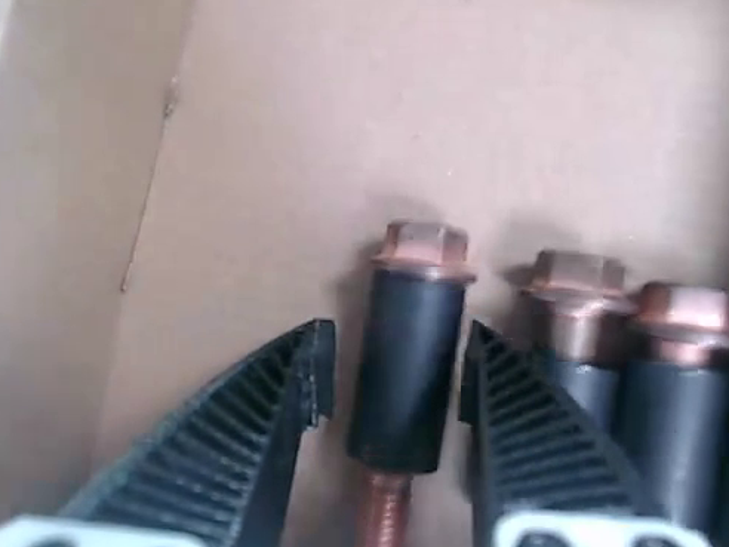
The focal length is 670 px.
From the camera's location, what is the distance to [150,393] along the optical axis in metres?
0.169

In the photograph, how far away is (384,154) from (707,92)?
0.075 m

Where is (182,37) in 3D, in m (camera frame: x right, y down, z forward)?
(-0.047, -0.061, 0.171)

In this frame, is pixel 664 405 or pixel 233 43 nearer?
pixel 664 405

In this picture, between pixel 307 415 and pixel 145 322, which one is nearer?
pixel 307 415

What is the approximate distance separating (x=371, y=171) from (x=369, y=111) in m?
0.015

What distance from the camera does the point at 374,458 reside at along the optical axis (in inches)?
5.38

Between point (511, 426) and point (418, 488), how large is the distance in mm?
58

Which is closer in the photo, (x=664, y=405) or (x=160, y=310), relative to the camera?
(x=664, y=405)

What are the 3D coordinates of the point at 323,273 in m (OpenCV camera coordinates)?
(-0.010, 0.000, 0.162)

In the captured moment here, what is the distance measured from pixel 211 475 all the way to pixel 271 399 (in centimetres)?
2.2

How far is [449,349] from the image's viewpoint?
139 mm

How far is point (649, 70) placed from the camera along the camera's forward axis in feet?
0.494

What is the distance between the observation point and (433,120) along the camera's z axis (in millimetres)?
158

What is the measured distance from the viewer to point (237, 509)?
8.8cm

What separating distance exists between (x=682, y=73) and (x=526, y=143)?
0.038 meters

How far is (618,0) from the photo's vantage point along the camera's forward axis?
0.152 metres

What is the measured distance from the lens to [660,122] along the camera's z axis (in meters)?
0.150

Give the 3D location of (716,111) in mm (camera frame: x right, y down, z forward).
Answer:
(79, -36, 148)

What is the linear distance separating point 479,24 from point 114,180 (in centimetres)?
9.4

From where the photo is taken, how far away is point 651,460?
0.130m
